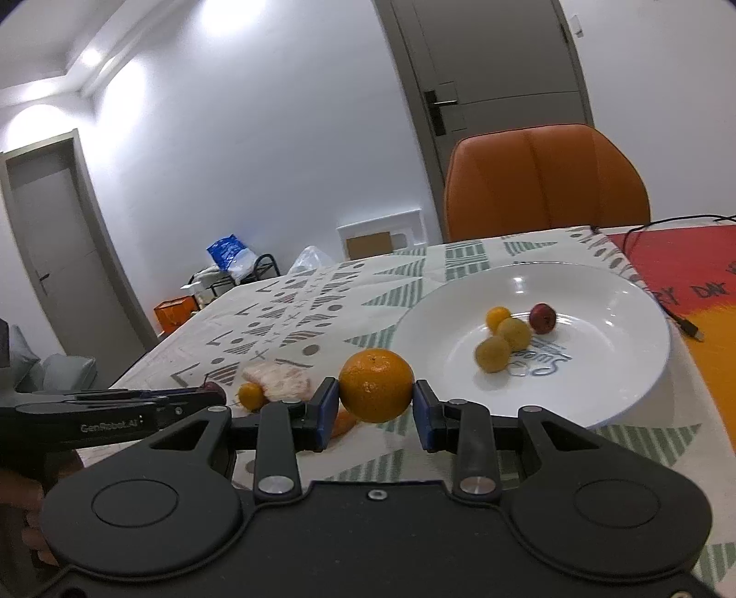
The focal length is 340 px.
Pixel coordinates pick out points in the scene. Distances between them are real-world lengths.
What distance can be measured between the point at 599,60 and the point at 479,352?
1491 millimetres

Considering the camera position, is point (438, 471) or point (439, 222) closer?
point (438, 471)

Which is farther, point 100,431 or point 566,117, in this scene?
point 566,117

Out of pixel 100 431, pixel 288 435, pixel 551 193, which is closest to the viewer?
pixel 288 435

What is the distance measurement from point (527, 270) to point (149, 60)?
8.619 feet

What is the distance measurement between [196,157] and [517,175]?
1934mm

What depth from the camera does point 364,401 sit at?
0.127 meters

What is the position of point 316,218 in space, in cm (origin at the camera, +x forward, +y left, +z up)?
(182.9, 33.5, 46.4)

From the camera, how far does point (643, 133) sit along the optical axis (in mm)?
829

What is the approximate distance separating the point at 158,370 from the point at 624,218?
897 millimetres

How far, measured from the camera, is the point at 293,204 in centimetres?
181.6

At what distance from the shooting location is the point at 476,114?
138.3 centimetres

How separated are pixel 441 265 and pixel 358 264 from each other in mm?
159

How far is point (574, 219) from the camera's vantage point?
66.2cm

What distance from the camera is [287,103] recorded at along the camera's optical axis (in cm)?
154.6

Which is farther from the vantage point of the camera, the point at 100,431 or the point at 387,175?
the point at 387,175

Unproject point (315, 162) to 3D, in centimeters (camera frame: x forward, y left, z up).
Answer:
(167.7, 32.5, 74.0)

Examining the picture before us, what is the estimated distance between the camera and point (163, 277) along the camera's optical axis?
2.314 m

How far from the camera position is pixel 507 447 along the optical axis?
0.274 ft

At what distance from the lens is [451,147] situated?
4.882 ft

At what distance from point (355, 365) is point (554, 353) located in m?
0.173

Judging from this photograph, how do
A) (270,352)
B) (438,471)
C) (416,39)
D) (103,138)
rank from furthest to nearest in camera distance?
(103,138), (416,39), (270,352), (438,471)

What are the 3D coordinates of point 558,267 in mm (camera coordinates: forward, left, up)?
(279, -163, 32)
